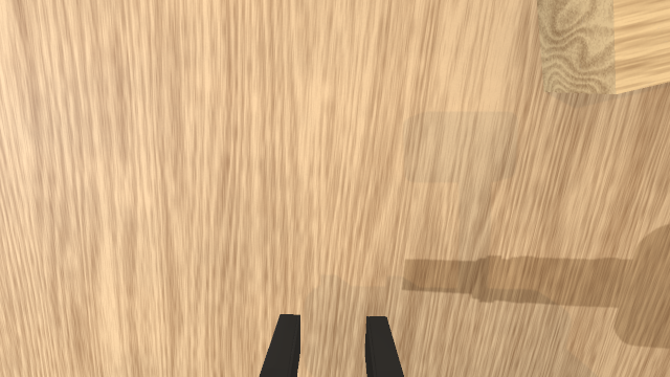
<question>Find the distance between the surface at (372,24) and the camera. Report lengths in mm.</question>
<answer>~166 mm.</answer>
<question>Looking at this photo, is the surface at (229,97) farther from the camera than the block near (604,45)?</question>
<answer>Yes.</answer>
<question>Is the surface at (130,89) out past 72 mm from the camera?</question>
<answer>Yes.</answer>
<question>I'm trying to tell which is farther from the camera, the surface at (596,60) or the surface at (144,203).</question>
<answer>The surface at (144,203).</answer>
